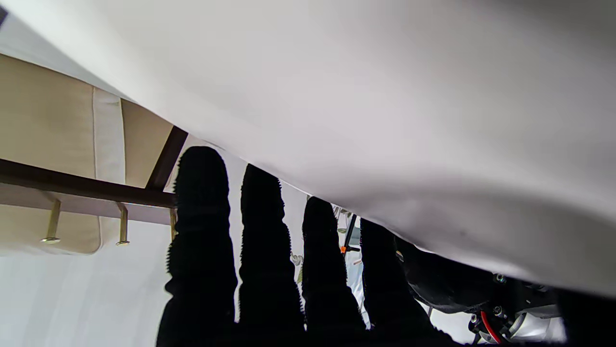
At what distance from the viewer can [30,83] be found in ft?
0.961

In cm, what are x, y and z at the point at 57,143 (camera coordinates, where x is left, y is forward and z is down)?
(31.2, 31.5, -3.3)

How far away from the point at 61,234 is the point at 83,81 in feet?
0.652

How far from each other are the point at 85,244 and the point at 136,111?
7.84 inches

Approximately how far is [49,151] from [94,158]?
45 mm

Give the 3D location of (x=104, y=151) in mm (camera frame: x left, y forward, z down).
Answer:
(289, 360, -27)

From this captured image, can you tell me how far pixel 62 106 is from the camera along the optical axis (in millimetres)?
316

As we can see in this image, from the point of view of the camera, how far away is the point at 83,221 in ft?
1.152

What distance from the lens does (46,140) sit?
1.009 ft

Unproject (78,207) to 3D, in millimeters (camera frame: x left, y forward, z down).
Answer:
(190, 209, 29)

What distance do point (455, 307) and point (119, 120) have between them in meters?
0.466

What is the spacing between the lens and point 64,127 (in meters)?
0.319

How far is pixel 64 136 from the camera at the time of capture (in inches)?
12.58

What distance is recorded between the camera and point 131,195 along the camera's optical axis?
0.743 feet

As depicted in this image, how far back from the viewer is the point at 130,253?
41.8 cm

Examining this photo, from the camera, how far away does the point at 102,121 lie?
13.94 inches
